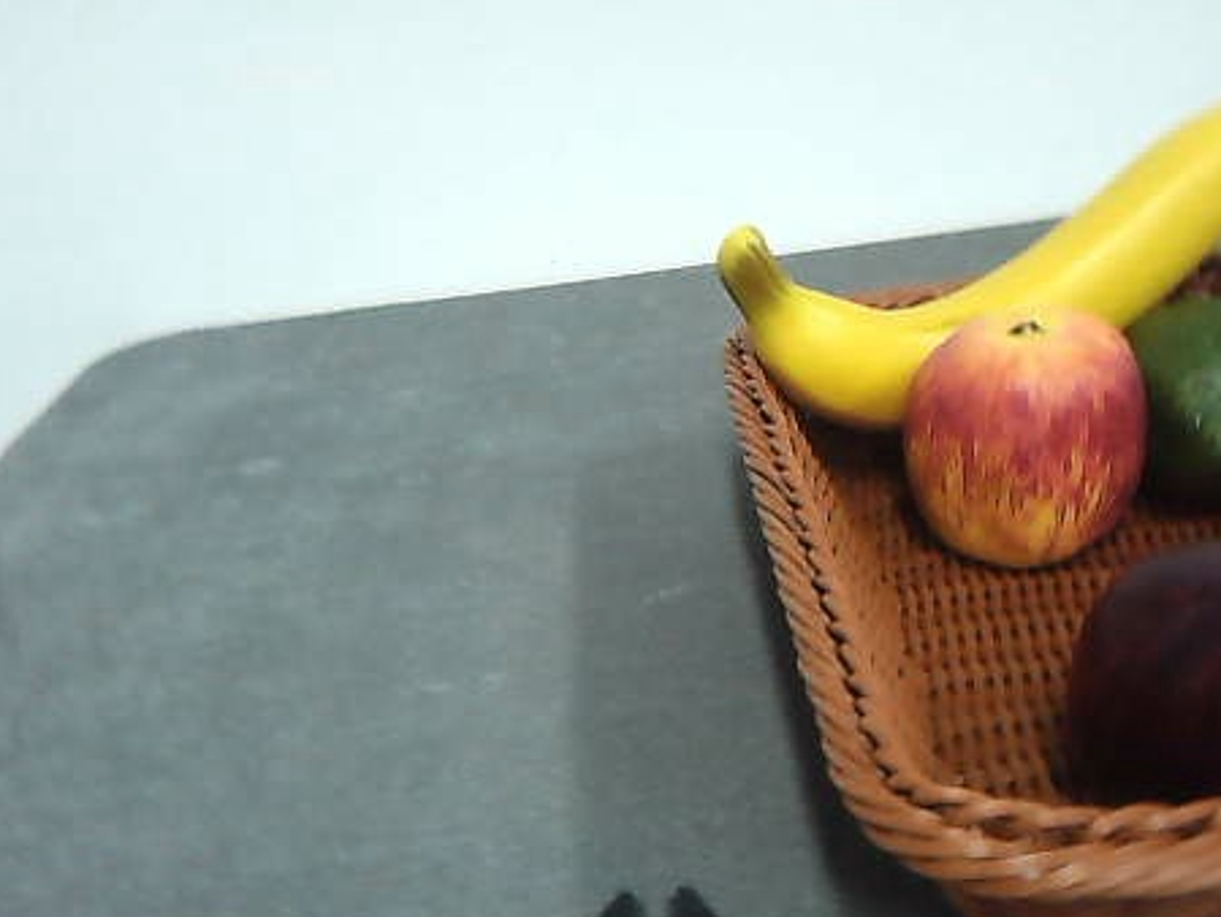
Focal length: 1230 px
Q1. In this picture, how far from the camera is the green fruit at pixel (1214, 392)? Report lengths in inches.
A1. 14 in

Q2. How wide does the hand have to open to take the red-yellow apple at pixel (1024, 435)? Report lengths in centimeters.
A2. 7 cm

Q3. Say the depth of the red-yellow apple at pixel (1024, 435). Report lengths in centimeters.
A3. 34 cm

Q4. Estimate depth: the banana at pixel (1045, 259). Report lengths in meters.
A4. 0.41 m

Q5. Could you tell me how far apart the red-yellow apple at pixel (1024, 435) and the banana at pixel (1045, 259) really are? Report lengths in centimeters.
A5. 10 cm

